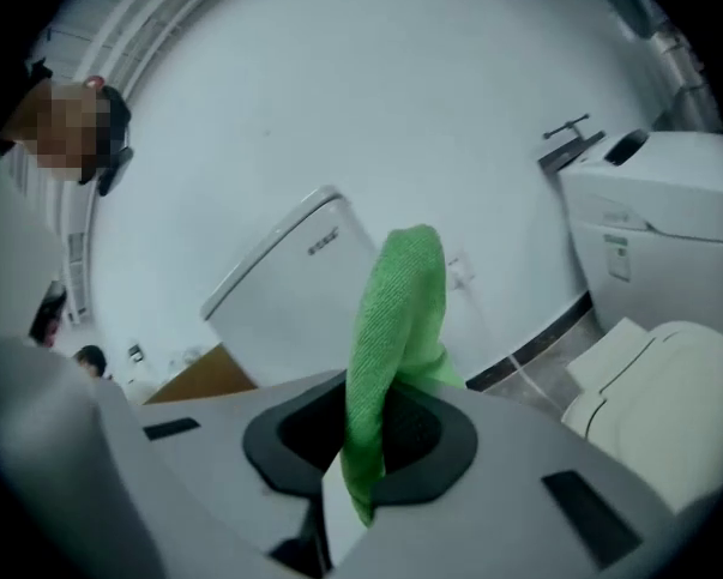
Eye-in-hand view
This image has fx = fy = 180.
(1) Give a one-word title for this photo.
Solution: Cleaning
(2) Checking: how far is the cloth @ (397, 324) from point (447, 128)? Reply in plain English.
Solution: Approximately 49.9 cm.
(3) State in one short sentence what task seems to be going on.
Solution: A gripper seems to be handling a cloth, perhaps for cleaning in a bathroom-like room.
(4) What's the z-distance of point (502, 239) from the camera? Reply in plain English.
Solution: Around 37.4 cm.
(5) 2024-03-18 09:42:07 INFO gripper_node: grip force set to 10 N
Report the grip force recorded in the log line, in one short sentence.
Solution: The grip force was set to 10 N.
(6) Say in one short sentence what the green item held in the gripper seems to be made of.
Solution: It seems to be made of soft woven fabric.
(7) I need to know: is the cloth @ (397, 324) over 6 cm from the camera? Reply YES or NO.
Solution: YES
